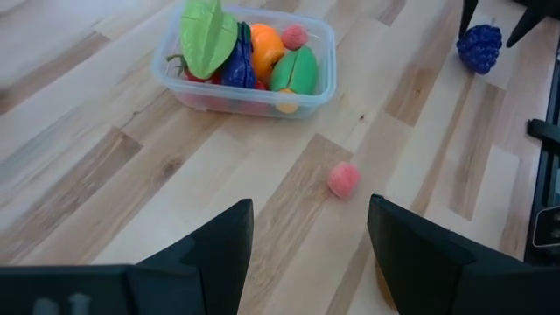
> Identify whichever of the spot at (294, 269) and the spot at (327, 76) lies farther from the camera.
spot at (327, 76)
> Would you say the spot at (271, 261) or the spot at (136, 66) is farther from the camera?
spot at (136, 66)
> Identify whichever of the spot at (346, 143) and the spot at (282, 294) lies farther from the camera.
spot at (346, 143)
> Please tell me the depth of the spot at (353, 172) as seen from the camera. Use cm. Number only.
26.0
